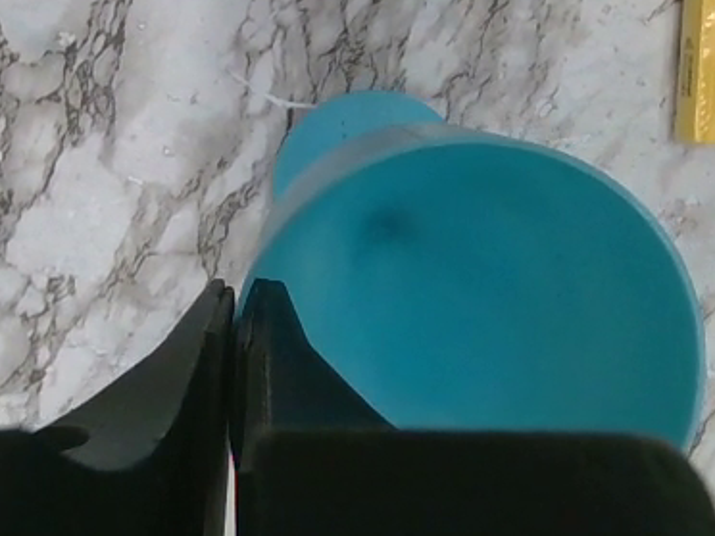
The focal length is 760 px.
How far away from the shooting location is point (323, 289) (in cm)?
18.0

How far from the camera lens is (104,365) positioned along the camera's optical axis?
1.019ft

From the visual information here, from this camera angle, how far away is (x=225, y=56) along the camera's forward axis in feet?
0.910

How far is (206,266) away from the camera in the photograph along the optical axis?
0.991 feet

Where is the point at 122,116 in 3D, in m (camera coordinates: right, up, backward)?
(-0.091, 0.058, -0.280)

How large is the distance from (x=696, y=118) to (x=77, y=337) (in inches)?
10.14

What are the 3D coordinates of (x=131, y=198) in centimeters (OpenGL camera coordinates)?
(-8.9, 2.7, -29.0)

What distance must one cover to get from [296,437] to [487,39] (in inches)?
10.78

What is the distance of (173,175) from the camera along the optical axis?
0.949 feet

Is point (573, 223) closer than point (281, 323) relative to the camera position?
No

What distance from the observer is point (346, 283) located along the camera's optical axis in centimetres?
18.4

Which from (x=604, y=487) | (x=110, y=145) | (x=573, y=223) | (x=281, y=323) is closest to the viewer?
(x=604, y=487)

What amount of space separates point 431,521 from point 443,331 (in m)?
0.150

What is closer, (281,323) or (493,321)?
(281,323)

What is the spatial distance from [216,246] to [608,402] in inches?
7.33

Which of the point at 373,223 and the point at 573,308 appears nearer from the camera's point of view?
the point at 573,308

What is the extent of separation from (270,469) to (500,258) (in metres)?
0.141

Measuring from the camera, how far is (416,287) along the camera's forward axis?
186 millimetres

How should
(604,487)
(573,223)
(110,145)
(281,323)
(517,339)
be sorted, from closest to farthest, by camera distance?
(604,487)
(281,323)
(573,223)
(517,339)
(110,145)

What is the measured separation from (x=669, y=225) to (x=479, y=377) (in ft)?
0.589

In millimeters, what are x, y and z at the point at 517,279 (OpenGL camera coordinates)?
(34, -2, -168)

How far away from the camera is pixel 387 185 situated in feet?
0.570

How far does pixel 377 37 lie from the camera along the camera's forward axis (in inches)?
11.09
